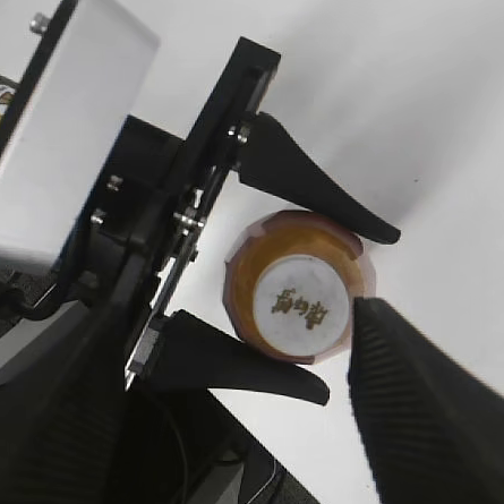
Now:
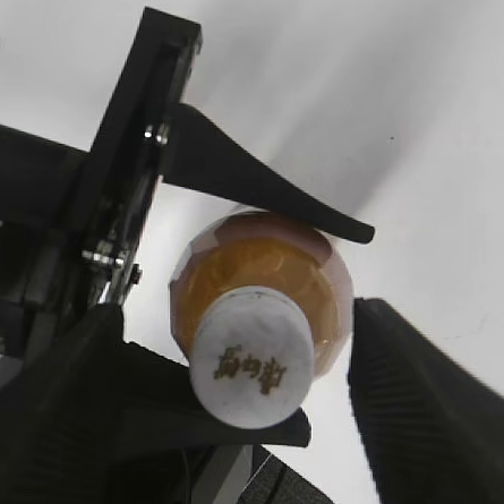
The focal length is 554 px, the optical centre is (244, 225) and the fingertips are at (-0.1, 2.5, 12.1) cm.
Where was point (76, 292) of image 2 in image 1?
[157, 250]
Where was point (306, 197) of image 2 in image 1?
[349, 198]
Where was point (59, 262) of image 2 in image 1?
[159, 215]
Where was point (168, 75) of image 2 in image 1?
[249, 91]
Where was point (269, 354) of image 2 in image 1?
[316, 299]
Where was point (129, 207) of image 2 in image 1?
[209, 189]
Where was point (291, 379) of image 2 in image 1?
[331, 320]
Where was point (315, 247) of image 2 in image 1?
[350, 242]
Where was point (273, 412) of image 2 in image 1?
[314, 343]
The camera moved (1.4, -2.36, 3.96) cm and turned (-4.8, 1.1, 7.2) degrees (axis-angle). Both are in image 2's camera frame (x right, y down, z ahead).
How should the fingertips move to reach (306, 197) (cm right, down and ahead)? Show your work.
In image 1: (349, 198)
Lens distortion: small
With the camera's turn undone = (349, 198) rotated by (4.8, -1.1, -7.2) degrees = (332, 139)
Disparity in y = 139 - 197 = -58 px
Pixels from centre = 139 - 225 = -86 px
Depth = (focal length * move down - pixels from centre * move ahead) / disparity = (554 * (-2.36) - (-86) * 3.96) / (-58) = (-1307.44 - (-340.56)) / (-58) = -966.88 / (-58) = 16.7 cm
Right of the camera = (x - centre x) * depth / focal length = (306 - 244) * 16.7 / 554 = 1.9 cm
Down from the camera = (y - centre y) * depth / focal length = (197 - 225) * 16.7 / 554 = -0.8 cm
Offset = (right, down, depth) - fingertips = (1.9, -0.8, 16.7) - (-0.1, 2.5, 12.1) = (2.0, -3.3, 4.6) cm
Between the fingers? no
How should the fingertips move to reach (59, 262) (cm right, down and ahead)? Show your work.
In image 1: (159, 215)
Lens distortion: small
With the camera's turn undone = (159, 215) rotated by (4.8, -1.1, -7.2) degrees = (144, 180)
Disparity in x = 144 - 59 = 85 px
Pixels from centre = 144 - 244 = -100 px
Depth = (focal length * move right - pixels from centre * move ahead) / disparity = (554 * 1.4 - (-100) * 3.96) / 85 = (775.6 - (-396)) / 85 = 1171.6 / 85 = 13.8 cm
Right of the camera = (x - centre x) * depth / focal length = (59 - 244) * 13.8 / 554 = -4.6 cm
Down from the camera = (y - centre y) * depth / focal length = (262 - 225) * 13.8 / 554 = 0.9 cm
Offset = (right, down, depth) - fingertips = (-4.6, 0.9, 13.8) - (-0.1, 2.5, 12.1) = (-4.5, -1.6, 1.7) cm
Between the fingers? no
